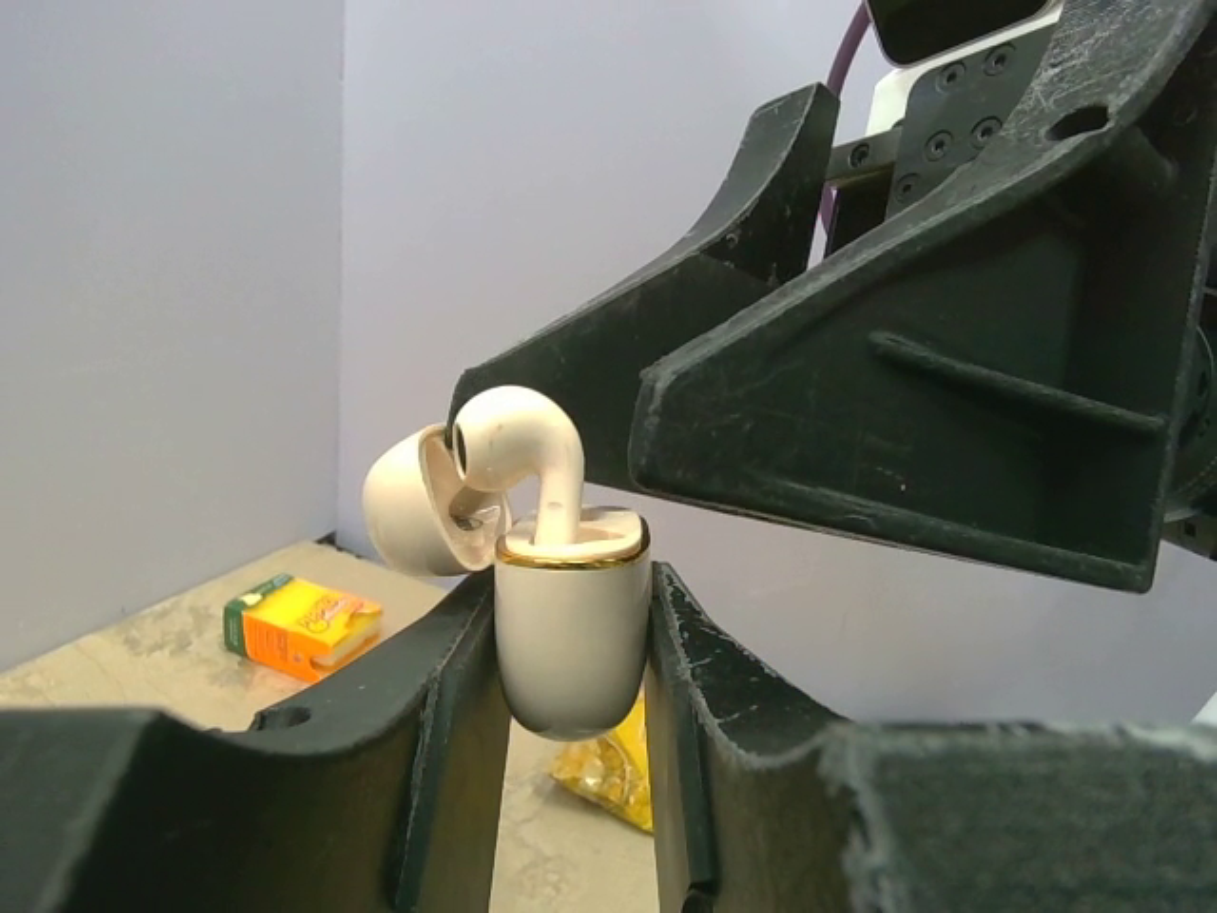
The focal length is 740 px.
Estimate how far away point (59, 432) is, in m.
0.588
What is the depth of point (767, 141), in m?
0.166
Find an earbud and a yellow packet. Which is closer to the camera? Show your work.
Earbud: pixel (514, 436), depth ≈ 10.4 cm
Yellow packet: pixel (605, 769), depth ≈ 54.9 cm
Compare the depths: 10.4 < 54.9
Closer to the camera: earbud
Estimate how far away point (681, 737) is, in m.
0.070
